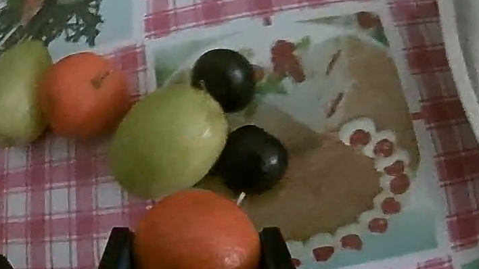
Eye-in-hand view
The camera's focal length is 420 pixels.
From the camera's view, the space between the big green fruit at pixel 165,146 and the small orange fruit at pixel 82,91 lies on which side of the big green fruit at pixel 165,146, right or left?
Left

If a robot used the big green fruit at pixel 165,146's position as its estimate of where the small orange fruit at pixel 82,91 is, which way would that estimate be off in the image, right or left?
Right

